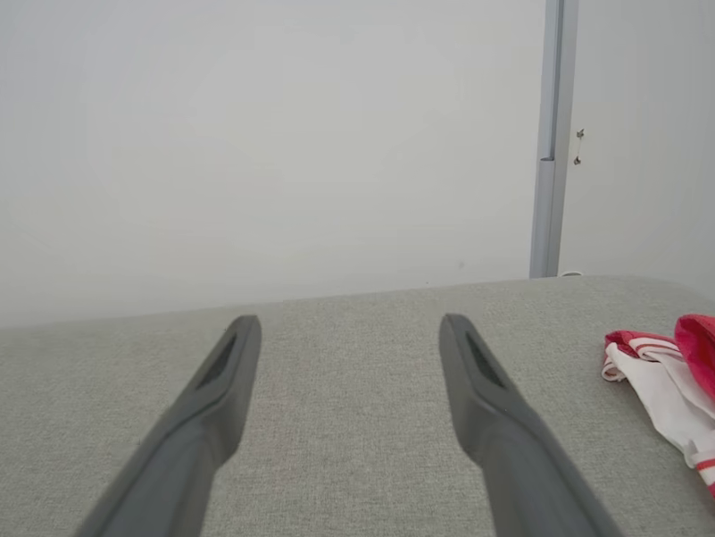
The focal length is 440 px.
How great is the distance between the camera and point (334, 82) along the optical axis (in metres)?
0.563

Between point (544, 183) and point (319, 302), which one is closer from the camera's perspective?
point (319, 302)

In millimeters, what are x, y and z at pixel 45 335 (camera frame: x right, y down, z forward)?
(-347, 75, 475)

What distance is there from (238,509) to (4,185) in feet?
1.984

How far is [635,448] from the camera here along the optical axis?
0.879ft

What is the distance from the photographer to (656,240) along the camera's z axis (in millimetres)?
705

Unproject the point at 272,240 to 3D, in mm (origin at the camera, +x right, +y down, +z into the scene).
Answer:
(-126, -41, 649)

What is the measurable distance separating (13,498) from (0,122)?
1.696 feet

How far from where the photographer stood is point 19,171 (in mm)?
583

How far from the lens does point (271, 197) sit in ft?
2.046

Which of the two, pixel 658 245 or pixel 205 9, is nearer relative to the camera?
pixel 205 9

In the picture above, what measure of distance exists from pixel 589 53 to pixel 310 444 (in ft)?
2.008

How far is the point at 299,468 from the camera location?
27.1 centimetres

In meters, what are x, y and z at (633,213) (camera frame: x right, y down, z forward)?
(0.421, -0.085, 0.685)

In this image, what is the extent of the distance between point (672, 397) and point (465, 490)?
154mm

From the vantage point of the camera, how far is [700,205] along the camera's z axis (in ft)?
2.251

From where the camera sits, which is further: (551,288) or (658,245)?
(658,245)

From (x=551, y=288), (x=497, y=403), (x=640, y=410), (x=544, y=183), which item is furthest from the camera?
(x=544, y=183)

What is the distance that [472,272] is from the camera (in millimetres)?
686

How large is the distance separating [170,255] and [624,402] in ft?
1.914

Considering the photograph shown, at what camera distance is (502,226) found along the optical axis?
0.660 meters

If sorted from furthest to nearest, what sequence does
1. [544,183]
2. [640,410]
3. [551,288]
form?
[544,183] > [551,288] > [640,410]

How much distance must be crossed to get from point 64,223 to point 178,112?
243 millimetres
